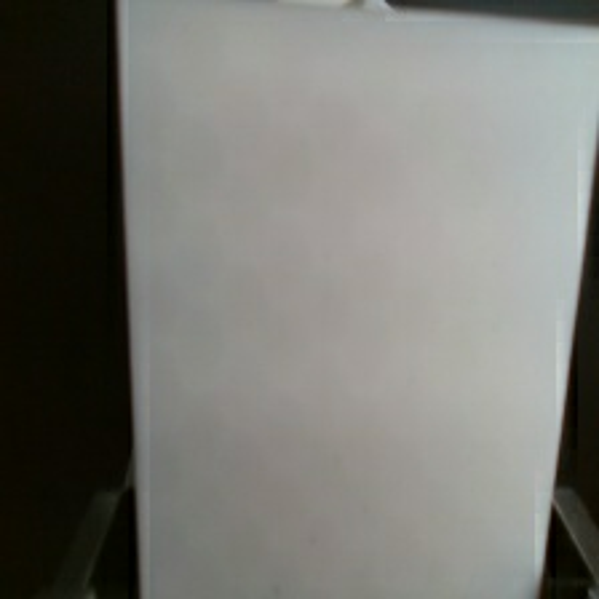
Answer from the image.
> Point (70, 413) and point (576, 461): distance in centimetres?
around 31.4cm
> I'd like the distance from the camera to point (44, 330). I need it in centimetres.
around 20.8cm
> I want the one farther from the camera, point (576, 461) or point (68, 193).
point (576, 461)
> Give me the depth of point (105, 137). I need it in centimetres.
around 20.2cm
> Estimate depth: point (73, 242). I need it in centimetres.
around 20.5cm
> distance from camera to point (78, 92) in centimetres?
around 19.7cm
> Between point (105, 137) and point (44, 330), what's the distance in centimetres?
around 6.2cm
